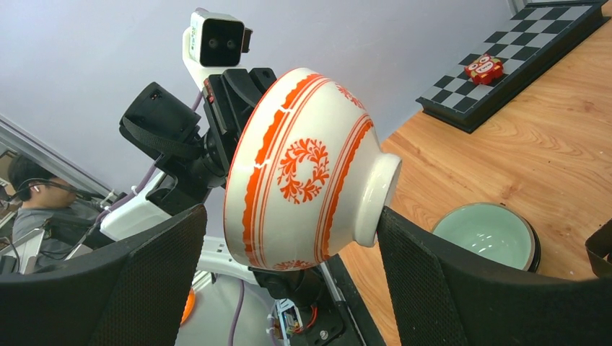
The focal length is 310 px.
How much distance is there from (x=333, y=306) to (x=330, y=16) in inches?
22.50

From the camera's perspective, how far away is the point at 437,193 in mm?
547

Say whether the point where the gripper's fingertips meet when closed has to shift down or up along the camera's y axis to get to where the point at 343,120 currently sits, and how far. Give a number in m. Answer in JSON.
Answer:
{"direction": "up", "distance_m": 0.041}

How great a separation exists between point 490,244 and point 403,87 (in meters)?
0.472

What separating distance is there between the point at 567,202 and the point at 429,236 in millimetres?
430

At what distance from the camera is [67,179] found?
0.666 metres

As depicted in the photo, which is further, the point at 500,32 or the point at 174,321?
the point at 500,32

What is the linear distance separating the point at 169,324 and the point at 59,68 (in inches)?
26.48

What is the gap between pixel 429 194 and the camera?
556mm

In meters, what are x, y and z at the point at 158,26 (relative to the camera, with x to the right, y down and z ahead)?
(-0.276, -0.277, 0.588)

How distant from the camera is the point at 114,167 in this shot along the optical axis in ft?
2.252

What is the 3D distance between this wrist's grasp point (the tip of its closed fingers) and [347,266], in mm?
459

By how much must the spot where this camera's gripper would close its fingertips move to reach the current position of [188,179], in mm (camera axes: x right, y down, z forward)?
(-125, -10, 203)

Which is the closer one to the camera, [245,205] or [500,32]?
[245,205]

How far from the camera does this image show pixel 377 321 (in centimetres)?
46.5

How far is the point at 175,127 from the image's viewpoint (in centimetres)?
31.1

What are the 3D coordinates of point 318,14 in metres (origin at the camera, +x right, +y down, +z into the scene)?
(0.032, -0.328, 0.646)

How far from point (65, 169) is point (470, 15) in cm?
97.1

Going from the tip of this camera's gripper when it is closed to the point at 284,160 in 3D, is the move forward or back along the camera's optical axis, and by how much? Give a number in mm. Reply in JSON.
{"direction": "back", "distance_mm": 25}

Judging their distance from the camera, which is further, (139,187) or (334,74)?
(334,74)

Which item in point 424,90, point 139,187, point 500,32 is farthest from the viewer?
point 424,90

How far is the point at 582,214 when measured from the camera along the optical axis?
38.5cm

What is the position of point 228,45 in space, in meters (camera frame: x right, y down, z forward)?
(-0.068, -0.115, 0.282)

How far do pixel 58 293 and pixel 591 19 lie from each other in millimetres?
801

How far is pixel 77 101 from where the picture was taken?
0.612 metres

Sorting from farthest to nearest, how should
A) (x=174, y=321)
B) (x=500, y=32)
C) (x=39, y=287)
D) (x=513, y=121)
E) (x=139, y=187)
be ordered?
(x=500, y=32)
(x=513, y=121)
(x=139, y=187)
(x=174, y=321)
(x=39, y=287)

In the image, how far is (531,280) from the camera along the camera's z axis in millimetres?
63
